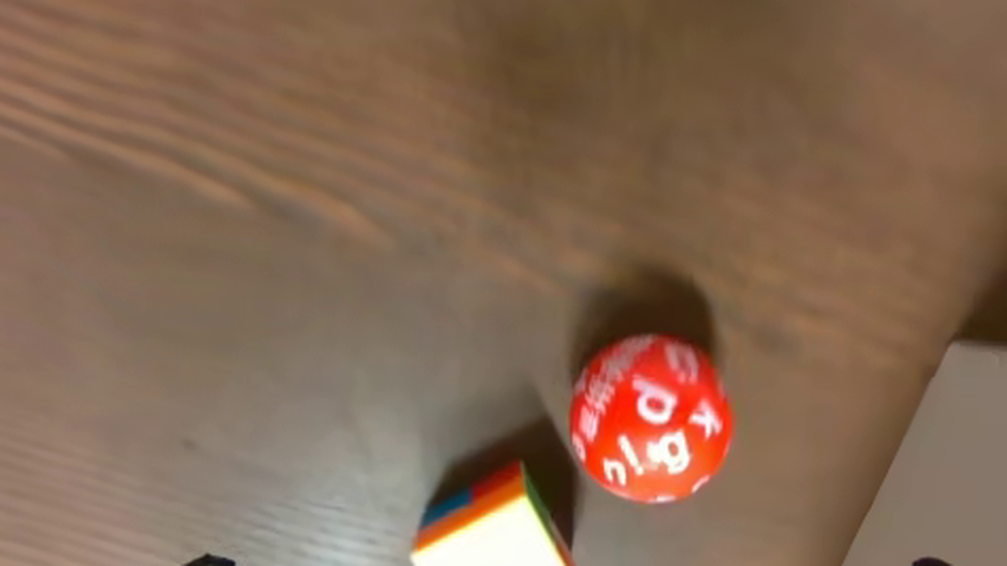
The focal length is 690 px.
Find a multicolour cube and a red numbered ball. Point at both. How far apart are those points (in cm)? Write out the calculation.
Multicolour cube: at (497, 560), depth ~ 25.6 cm
Red numbered ball: at (649, 414), depth ~ 24.4 cm
Gap across the image ~ 7.8 cm
Depth gap = 25.6 - 24.4 = 1.2 cm
Total distance = sqrt(gap across the image**2 + depth gap**2) = sqrt(7.8**2 + 1.2**2) = 7.9 cm
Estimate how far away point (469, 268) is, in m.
0.294
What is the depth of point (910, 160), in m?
0.306
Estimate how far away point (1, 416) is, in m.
0.284
